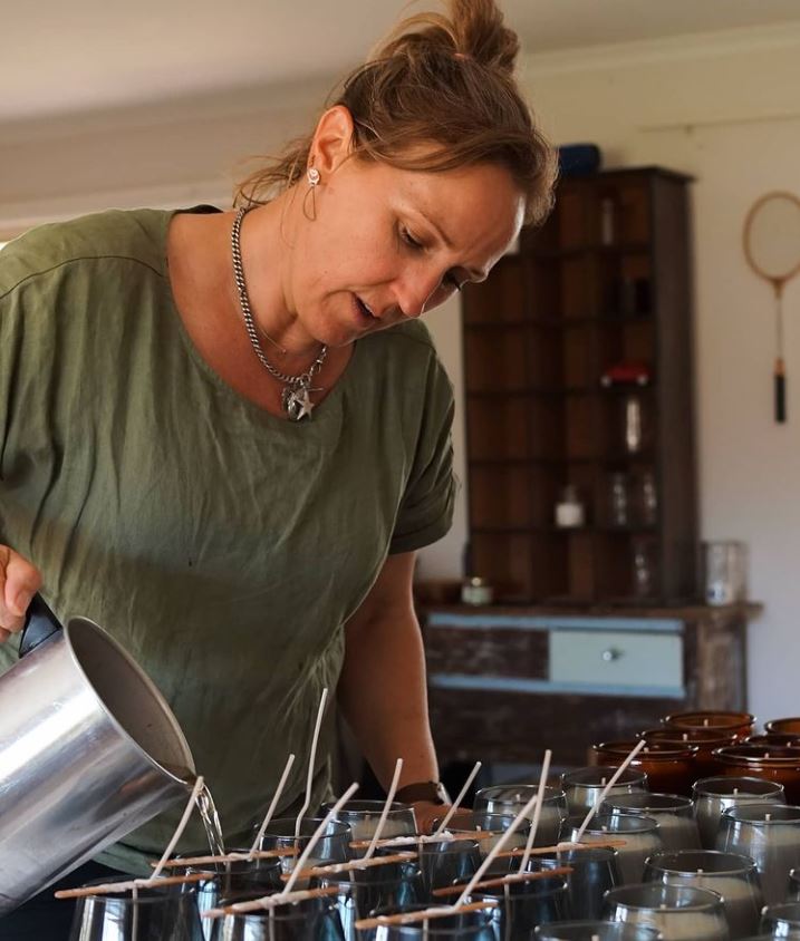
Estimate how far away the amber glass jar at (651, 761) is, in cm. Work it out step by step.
Edges: (591, 760), (696, 770)
Physical size ≈ 10.0 cm
Apparent size = √((696 − 591)² + (770 − 760)²) = 105 px
Focal length ≈ 1930 px
Depth = focal length × physical size / apparent size = 1930 × 10.0 / 105 = 183.8 cm
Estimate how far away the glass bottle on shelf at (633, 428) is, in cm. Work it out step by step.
Edges: (633, 395), (633, 454)
Physical size ≈ 15.3 cm
Apparent size = 454 − 395 = 59 px
Depth = focal length × physical size / apparent size = 1930 × 15.3 / 59 = 500.5 cm
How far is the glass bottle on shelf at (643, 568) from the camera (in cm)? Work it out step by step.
Edges: (643, 536), (643, 600)
Physical size ≈ 16.2 cm
Apparent size = 600 − 536 = 64 px
Depth = focal length × physical size / apparent size = 1930 × 16.2 / 64 = 488.5 cm
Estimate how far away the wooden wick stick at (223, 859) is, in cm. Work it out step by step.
Edges: (164, 865), (298, 851)
Physical size ≈ 10.0 cm
Apparent size = √((298 − 164)² + (865 − 851)²) = 135 px
Depth = focal length × physical size / apparent size = 1930 × 10.0 / 135 = 143.0 cm
